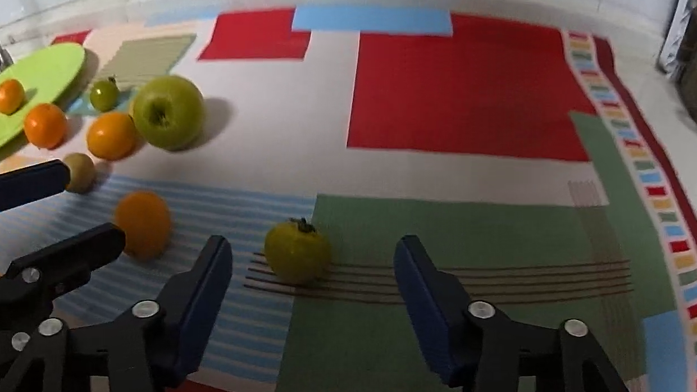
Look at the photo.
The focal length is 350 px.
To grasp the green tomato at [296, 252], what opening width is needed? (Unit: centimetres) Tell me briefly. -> Maybe 3 cm.
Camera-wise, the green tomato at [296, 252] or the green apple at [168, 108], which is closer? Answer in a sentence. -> That would be the green tomato.
